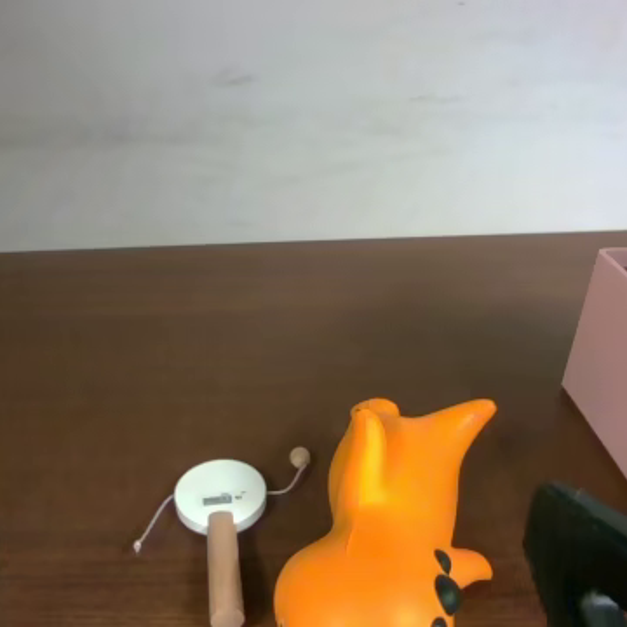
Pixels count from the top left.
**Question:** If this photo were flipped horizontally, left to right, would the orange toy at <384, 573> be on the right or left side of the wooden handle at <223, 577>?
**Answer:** left

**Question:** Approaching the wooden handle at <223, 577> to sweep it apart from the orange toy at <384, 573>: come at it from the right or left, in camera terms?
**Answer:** right

